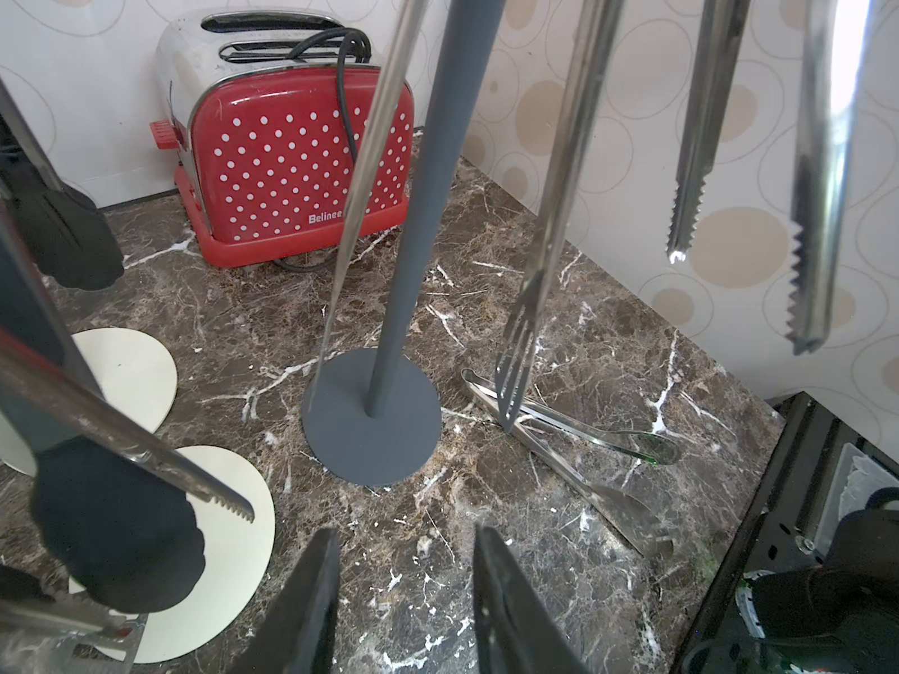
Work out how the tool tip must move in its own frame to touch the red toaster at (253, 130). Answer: The gripper should go 13.9 cm left, 9.0 cm up and 32.8 cm forward.
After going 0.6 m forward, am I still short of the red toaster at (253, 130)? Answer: no
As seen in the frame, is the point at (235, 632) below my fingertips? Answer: Yes.
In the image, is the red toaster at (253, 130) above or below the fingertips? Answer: The red toaster at (253, 130) appears above the fingertips in the image.
